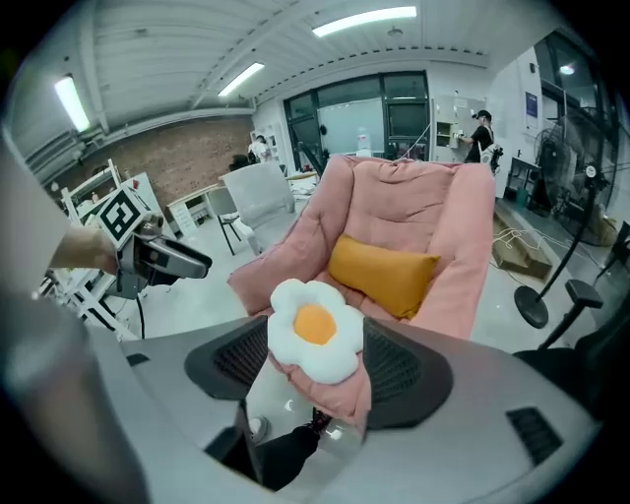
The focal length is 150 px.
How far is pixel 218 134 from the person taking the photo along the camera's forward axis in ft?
9.51

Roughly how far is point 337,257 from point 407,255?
0.796 feet

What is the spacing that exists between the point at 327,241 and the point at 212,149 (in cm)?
436.7

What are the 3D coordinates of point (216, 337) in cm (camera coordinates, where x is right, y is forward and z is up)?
(-4.5, 5.5, -4.0)

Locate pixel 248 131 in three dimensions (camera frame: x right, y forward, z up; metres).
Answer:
(-1.935, 3.472, 3.504)

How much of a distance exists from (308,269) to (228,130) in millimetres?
4783

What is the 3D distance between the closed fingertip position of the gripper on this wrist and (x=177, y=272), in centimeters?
20.5

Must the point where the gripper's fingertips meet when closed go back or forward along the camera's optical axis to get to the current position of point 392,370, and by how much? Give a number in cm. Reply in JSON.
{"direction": "back", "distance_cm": 5.1}

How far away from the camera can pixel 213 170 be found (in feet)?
10.23

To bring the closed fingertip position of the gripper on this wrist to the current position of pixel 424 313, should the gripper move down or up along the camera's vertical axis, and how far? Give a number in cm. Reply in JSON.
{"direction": "down", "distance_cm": 8.8}

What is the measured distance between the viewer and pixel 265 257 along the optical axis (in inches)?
19.29

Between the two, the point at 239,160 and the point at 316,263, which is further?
the point at 239,160

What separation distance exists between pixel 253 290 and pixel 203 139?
4.48 m

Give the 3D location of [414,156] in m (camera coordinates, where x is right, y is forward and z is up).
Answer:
(2.043, 2.384, 1.922)

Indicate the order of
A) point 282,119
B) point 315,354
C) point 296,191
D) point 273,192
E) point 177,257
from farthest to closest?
point 282,119 → point 296,191 → point 273,192 → point 315,354 → point 177,257

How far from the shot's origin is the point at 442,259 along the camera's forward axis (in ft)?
1.03

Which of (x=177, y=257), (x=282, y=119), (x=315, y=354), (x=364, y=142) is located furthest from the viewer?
(x=282, y=119)

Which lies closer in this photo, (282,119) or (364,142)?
(364,142)

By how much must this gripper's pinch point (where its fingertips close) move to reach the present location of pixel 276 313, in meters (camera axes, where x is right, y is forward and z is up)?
(-0.105, 0.304, -0.133)

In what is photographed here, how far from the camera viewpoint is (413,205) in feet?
1.41

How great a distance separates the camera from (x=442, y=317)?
0.765 ft

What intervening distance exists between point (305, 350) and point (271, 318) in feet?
0.45

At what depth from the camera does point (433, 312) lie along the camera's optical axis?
25.7 centimetres

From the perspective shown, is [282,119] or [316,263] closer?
[316,263]

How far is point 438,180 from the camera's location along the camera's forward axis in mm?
361

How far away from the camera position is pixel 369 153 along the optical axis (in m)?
2.58

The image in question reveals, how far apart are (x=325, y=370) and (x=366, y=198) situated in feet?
1.90
